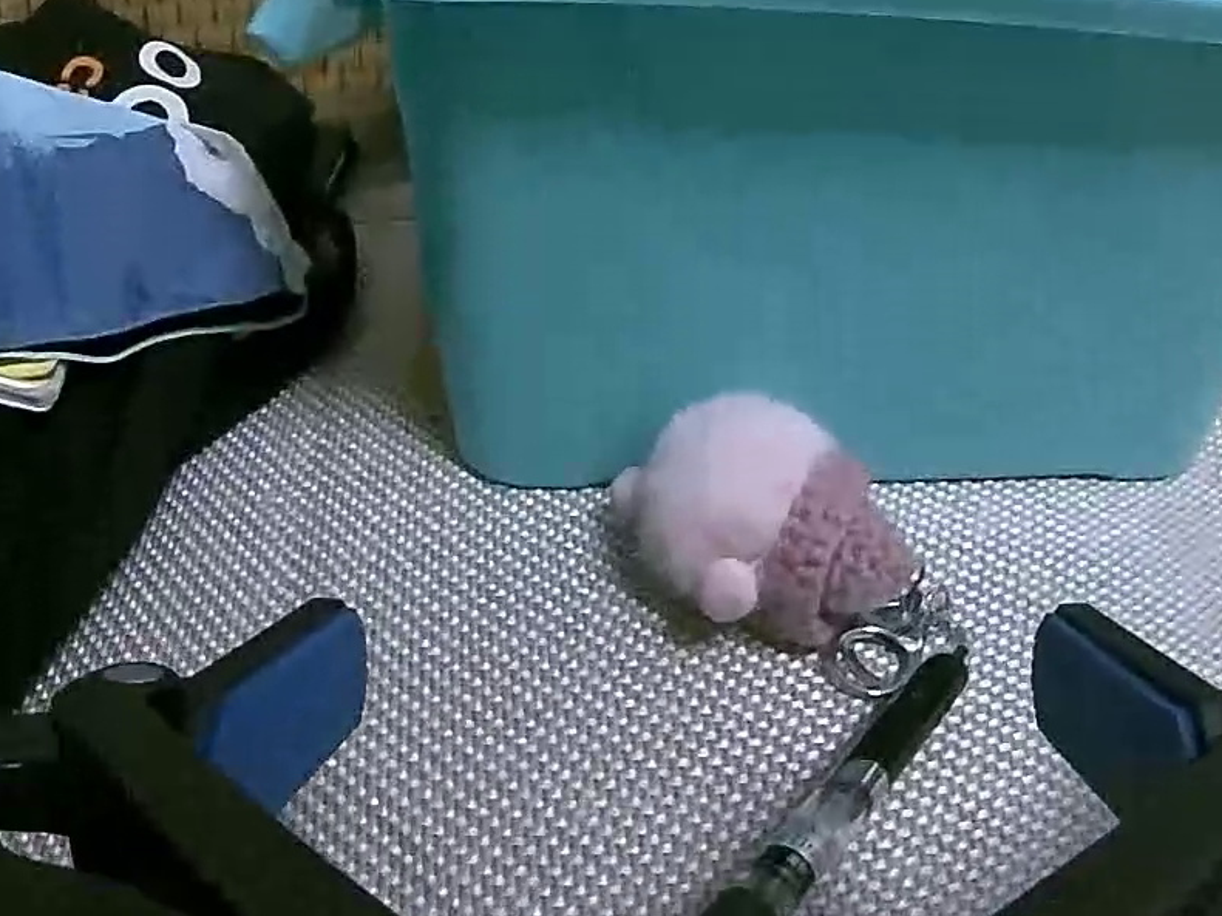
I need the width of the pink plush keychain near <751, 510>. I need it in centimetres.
Approximately 6.4 cm.
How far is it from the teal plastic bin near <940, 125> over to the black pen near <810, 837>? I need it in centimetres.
Approximately 14.7 cm.
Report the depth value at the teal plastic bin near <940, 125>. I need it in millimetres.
Approximately 239 mm.
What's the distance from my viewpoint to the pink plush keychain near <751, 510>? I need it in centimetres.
Approximately 24.7 cm.
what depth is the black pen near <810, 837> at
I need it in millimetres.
Approximately 204 mm.
